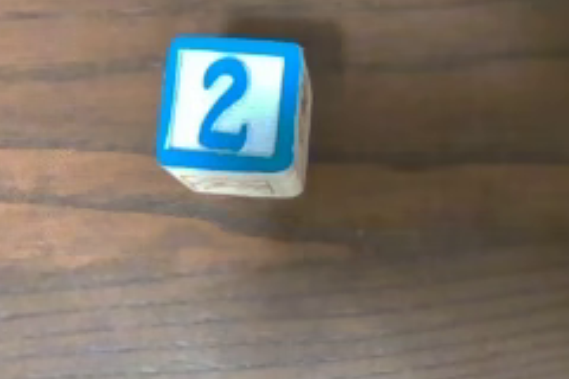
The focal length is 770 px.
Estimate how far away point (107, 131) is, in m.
0.197
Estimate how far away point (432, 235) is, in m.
0.194
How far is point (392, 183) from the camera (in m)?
0.196
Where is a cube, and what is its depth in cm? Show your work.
Position in the image: (233, 124)
Edge pixels: (162, 111), (309, 122)
Span in pixels = √((309 - 162)² + (122 - 111)²) = 147 px
Physical span ≈ 3.2 cm
Depth = focal length · physical span / span in pixels = 770 · 3.2 / 147 = 16.8 cm
